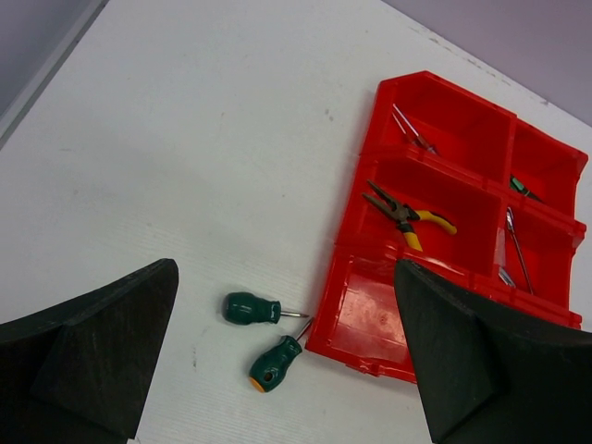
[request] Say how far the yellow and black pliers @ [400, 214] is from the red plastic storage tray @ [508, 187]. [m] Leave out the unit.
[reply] 0.139
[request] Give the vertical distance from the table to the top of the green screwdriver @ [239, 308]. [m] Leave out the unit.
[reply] 0.031
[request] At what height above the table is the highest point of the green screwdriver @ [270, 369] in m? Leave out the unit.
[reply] 0.032
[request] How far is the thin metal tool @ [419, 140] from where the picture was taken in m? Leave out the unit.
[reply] 0.499
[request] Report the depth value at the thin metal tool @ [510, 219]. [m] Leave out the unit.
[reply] 0.438
